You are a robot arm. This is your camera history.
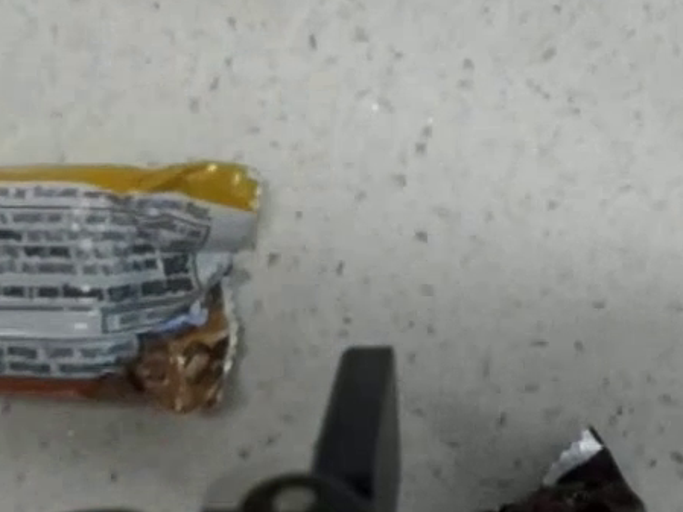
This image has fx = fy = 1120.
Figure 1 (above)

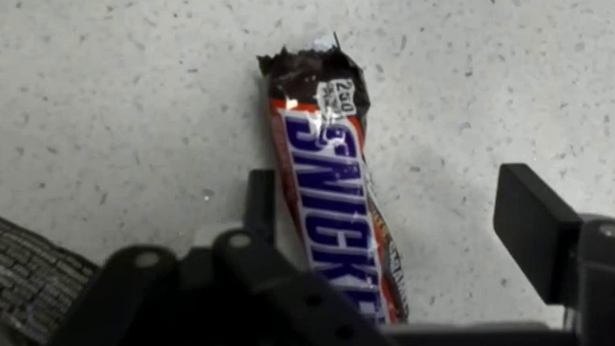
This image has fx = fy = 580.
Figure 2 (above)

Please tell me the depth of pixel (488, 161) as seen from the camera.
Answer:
Around 19.0 cm
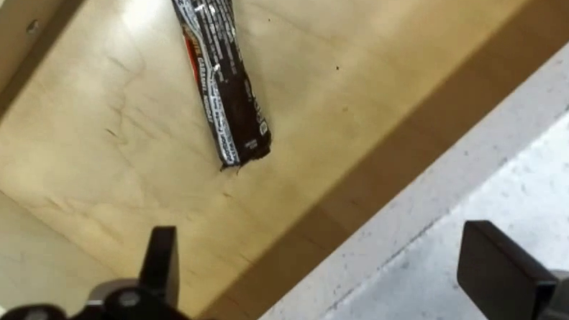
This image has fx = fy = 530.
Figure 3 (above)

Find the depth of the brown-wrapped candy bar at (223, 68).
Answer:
Around 29.6 cm
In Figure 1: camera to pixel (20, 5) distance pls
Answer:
Around 22.7 cm
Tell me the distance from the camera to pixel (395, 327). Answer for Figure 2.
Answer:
Around 10.4 cm
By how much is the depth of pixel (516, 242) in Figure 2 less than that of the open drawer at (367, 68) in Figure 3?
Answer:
17.9 cm
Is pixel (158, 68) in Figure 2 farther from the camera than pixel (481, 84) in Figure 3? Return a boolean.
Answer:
False
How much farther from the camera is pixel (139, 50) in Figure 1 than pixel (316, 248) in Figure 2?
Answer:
5.9 cm
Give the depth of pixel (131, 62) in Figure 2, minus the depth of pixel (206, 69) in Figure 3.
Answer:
-12.1 cm
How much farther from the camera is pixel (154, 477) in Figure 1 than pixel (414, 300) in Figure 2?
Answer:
3.8 cm
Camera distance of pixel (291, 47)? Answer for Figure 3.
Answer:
Around 32.4 cm
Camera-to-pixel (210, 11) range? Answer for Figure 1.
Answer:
Around 22.0 cm
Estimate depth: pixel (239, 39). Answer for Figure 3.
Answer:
Around 32.1 cm
